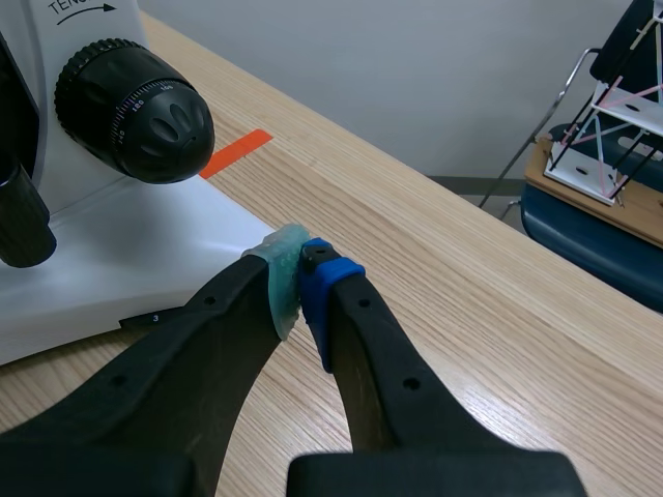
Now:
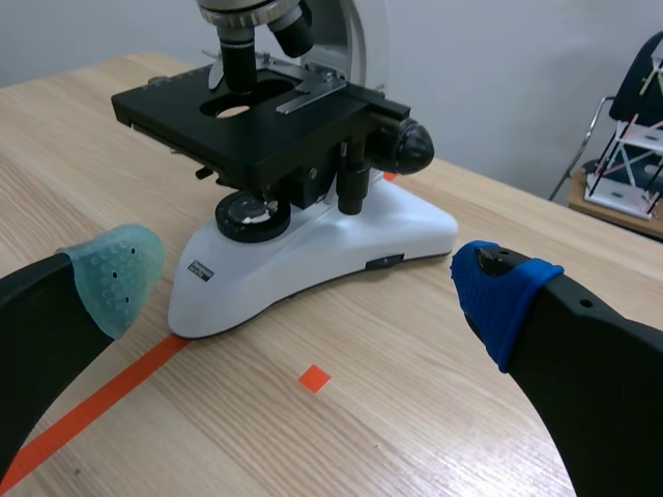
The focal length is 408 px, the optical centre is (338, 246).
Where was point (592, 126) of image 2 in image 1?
[567, 84]
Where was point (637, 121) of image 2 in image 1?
[620, 85]
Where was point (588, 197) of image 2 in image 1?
[549, 171]
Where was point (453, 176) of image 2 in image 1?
[346, 153]
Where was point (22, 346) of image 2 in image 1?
on the gripper
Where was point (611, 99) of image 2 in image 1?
[596, 52]
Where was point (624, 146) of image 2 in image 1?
[598, 114]
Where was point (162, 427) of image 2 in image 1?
out of view
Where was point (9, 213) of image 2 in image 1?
out of view
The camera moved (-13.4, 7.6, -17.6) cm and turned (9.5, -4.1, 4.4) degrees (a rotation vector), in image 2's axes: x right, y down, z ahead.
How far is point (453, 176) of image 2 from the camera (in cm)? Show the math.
Same point in image 1: (346, 153)
Lens distortion: small
Corrected for the turn = (346, 153) rotated by (-9.5, 4.1, -4.4) degrees = (370, 221)
Parallax in x = 370 − 453 = -83 px
Pixels from centre = 370 − 338 = 32 px
Depth = (focal length × move right − pixels from centre × move ahead) / parallax = (408 × (-13.4) − 32 × (-17.6)) / (-83) = (-5467.2 − (-563.2)) / (-83) = -4904 / (-83) = 59.1 cm
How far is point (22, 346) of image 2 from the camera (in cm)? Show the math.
Same point in image 1: it moves with the camera, so can't triangulate
Depth by eye ≈ 7.7 cm
